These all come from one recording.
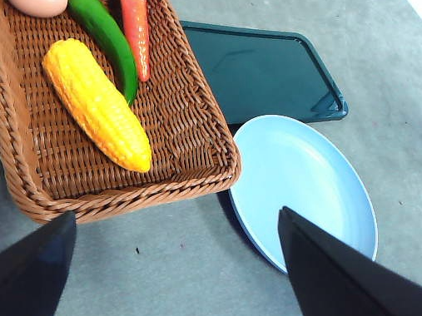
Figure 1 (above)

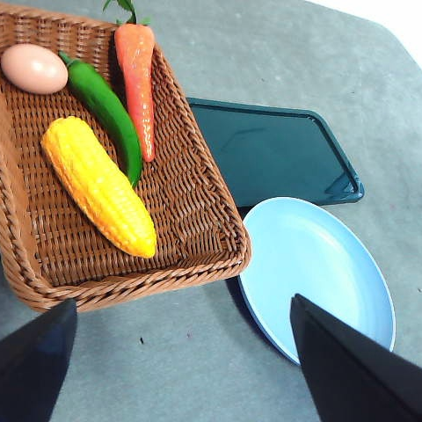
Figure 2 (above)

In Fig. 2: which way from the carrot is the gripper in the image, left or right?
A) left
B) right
B)
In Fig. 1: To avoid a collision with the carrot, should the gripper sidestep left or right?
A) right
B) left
A)
